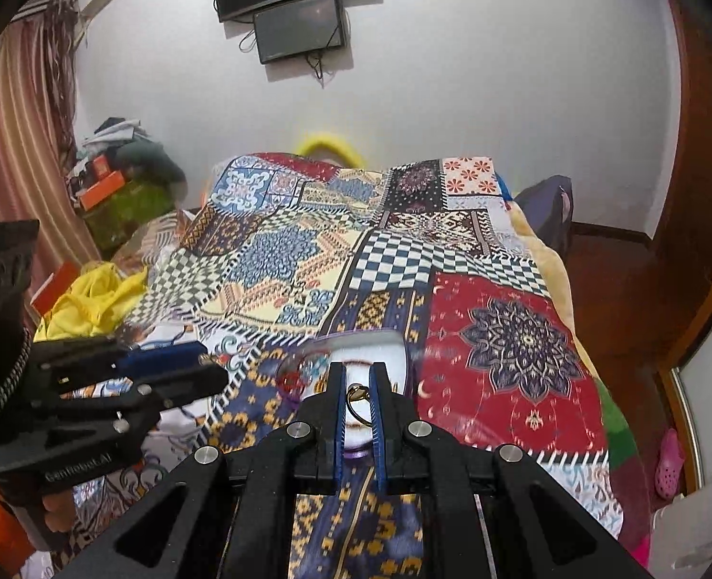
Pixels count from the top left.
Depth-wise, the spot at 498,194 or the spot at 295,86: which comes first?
The spot at 498,194.
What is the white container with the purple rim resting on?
It is resting on the patchwork-patterned cloth.
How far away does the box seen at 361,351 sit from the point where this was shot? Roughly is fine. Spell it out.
Twenty-two centimetres.
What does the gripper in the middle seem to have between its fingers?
A small gold-coloured ring
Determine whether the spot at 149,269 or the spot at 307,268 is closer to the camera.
The spot at 307,268.
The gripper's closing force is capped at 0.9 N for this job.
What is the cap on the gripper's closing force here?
The closing force is capped at 0.9 N.
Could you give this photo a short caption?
A robot gripper works above a bed covered with a colourful patchwork-patterned cloth.
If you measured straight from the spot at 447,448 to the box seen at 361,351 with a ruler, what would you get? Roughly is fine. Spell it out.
Sixteen centimetres.
